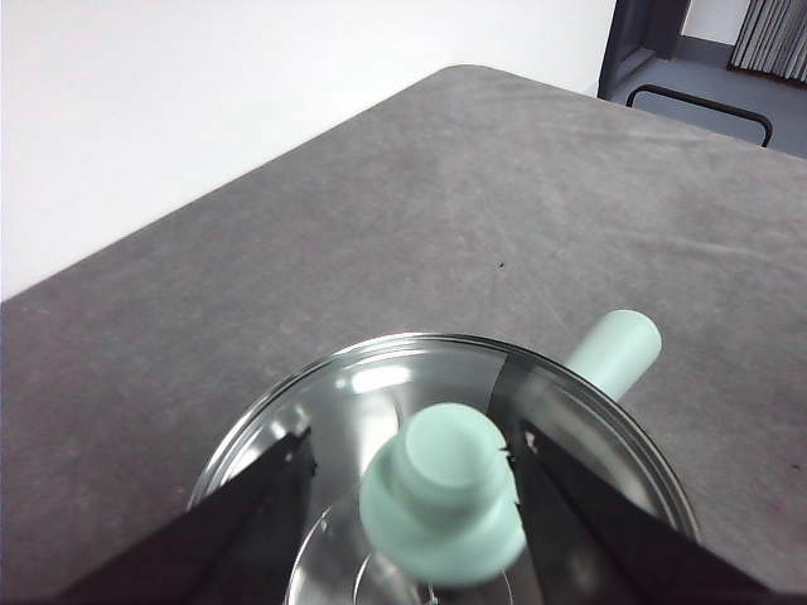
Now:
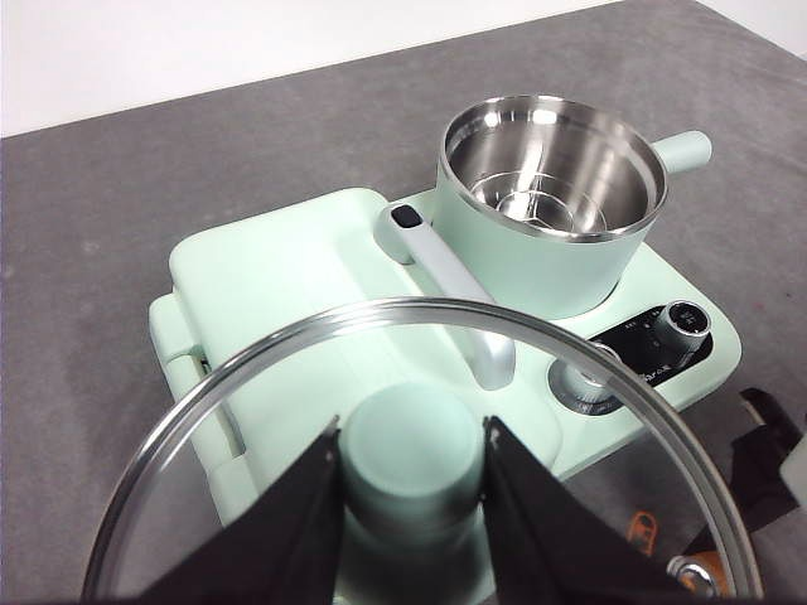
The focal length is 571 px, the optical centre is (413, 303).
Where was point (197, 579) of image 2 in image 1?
on the gripper
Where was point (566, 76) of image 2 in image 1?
[379, 205]
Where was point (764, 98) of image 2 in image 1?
[613, 167]
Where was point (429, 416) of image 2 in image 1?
moved
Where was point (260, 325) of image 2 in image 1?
out of view
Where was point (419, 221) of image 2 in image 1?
out of view
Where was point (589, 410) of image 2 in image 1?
out of view
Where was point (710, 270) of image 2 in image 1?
[685, 465]
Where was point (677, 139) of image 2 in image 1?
[607, 335]
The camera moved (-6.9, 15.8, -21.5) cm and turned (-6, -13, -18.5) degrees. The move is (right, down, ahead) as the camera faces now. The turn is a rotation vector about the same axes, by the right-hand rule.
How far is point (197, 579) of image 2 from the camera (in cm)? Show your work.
In image 1: it moves with the camera, so can't triangulate
Depth: about 7.0 cm
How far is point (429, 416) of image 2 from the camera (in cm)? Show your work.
In image 1: it moved, so can't triangulate
Depth: about 11.5 cm
